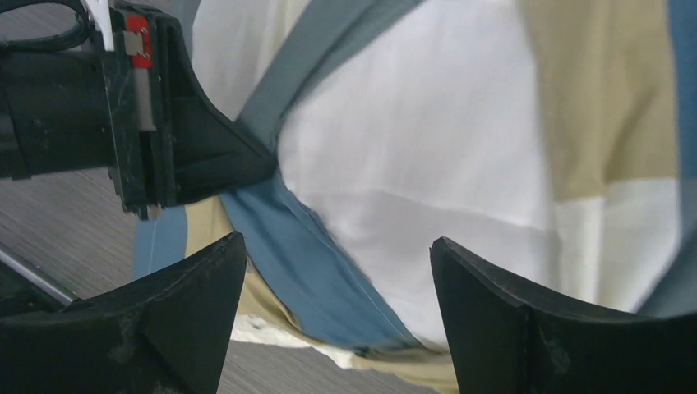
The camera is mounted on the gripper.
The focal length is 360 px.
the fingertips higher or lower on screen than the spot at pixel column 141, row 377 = higher
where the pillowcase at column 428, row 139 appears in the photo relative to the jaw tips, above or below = above
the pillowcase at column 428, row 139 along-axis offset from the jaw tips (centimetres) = 8
